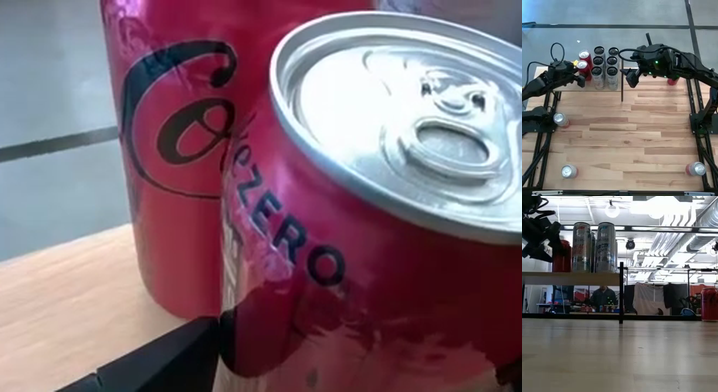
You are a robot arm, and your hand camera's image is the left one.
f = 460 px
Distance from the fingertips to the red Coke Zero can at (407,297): 5 cm.
